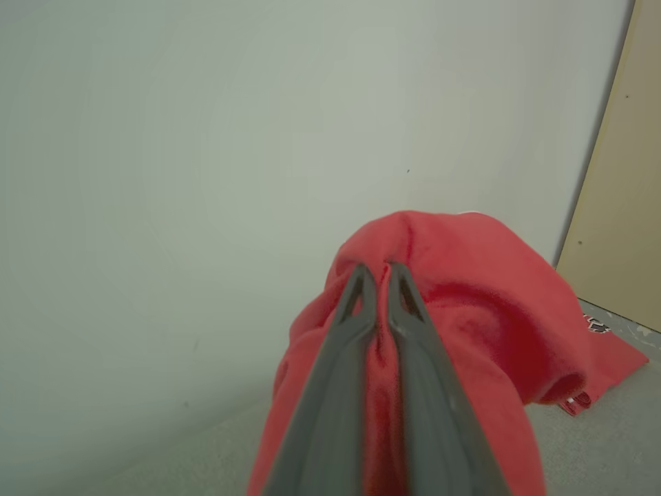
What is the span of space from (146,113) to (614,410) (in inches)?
25.46

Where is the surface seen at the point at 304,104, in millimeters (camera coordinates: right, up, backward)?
(-34, 196, -470)

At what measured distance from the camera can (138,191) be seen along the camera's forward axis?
38.7cm

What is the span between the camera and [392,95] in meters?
0.552

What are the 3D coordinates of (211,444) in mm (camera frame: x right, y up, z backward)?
(-114, -187, -318)

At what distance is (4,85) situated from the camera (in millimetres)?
302

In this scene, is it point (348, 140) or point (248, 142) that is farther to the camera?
point (348, 140)

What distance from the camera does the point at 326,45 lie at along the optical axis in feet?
1.510

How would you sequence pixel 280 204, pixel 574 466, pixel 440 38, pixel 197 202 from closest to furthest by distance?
pixel 574 466
pixel 197 202
pixel 280 204
pixel 440 38

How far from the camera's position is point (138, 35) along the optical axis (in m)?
0.346

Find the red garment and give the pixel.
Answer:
(478,304)

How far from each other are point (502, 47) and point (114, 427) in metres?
0.946

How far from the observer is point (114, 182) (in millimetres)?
372

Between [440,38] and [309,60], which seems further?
[440,38]

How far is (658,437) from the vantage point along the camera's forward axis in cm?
32.6

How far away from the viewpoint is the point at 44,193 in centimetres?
34.1

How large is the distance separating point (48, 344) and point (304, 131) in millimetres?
395
